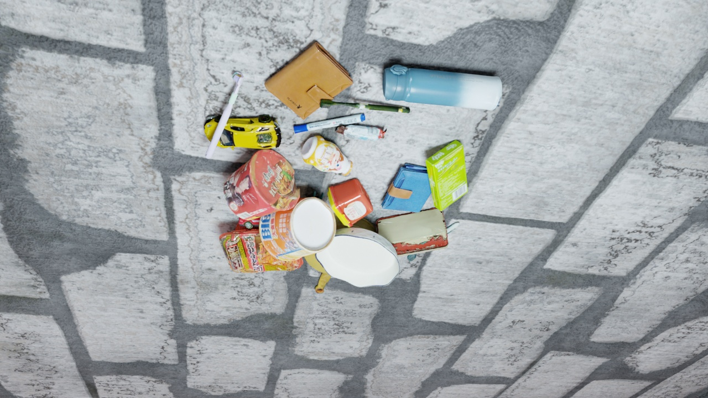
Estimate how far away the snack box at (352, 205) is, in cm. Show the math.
Edge pixels: (330, 185), (352, 226)
True size parallel to the image plane ≈ 10.6 cm
Size in pixels = √((352 - 330)² + (226 - 185)²) = 47 px
Focal length ≈ 510 px
Distance = focal length · true size / size in pixels = 510 · 10.6 / 47 = 115.0 cm
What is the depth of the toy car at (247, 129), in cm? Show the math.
Edge pixels: (204, 131), (280, 131)
True size parallel to the image plane ≈ 15.3 cm
Size in pixels = 280 - 204 = 76 px
Distance = focal length · true size / size in pixels = 510 · 15.3 / 76 = 102.7 cm
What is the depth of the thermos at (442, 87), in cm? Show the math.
Edge pixels: (382, 81), (502, 93)
True size parallel to the image plane ≈ 22.3 cm
Size in pixels = √((502 - 382)² + (93 - 81)²) = 121 px
Distance = focal length · true size / size in pixels = 510 · 22.3 / 121 = 94.0 cm
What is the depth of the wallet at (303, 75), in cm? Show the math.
Edge pixels: (282, 102), (336, 59)
True size parallel to the image plane ≈ 12.7 cm
Size in pixels = √((336 - 282)² + (102 - 59)²) = 69 px
Distance = focal length · true size / size in pixels = 510 · 12.7 / 69 = 93.9 cm
